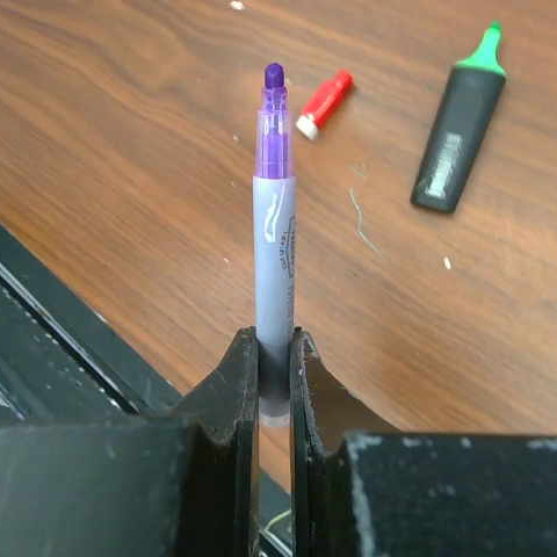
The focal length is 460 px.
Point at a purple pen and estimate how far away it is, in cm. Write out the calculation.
Location: (274, 180)
Edges: (274, 63), (274, 425)
Size in pixels = 425 - 63 = 362 px
Physical size ≈ 9.6 cm
Distance from the camera = focal length · physical size / size in pixels = 460 · 9.6 / 362 = 12.2 cm
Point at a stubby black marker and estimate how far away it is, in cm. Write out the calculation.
Location: (477, 78)
Edges: (427, 206), (498, 23)
Size in pixels = √((498 - 427)² + (206 - 23)²) = 196 px
Physical size ≈ 9.9 cm
Distance from the camera = focal length · physical size / size in pixels = 460 · 9.9 / 196 = 23.2 cm
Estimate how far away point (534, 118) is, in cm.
23.3
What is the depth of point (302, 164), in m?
0.275
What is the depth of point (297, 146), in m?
0.277
